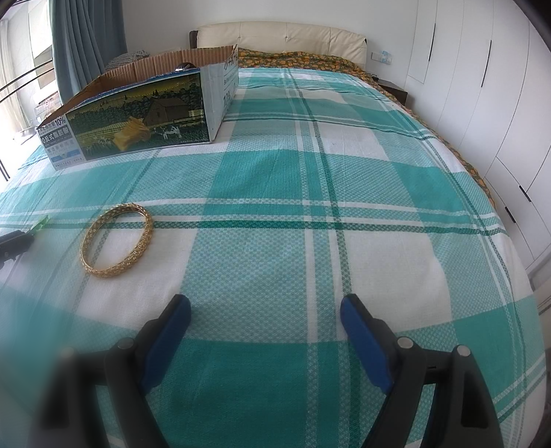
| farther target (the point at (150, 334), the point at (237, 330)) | The point at (237, 330). |
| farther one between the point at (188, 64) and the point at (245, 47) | The point at (245, 47). |
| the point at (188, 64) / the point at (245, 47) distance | 197.8cm. |
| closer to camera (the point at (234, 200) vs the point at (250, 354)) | The point at (250, 354). |
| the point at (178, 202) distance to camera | 16.4cm. |
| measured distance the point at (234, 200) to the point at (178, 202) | 4.4cm. |
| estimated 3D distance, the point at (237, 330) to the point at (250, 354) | 1.4cm. |
